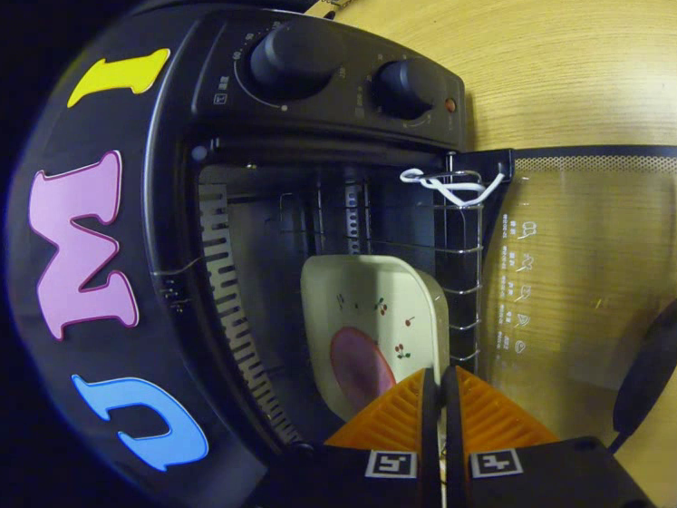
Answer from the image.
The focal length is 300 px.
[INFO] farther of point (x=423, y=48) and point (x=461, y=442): Point (x=423, y=48)
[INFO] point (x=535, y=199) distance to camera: 16 centimeters
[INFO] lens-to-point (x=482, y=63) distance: 16 centimeters
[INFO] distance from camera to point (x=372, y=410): 11 centimeters
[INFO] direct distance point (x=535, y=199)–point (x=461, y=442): 17 centimeters
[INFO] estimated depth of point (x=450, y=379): 12 centimeters
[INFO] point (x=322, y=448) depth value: 7 centimeters
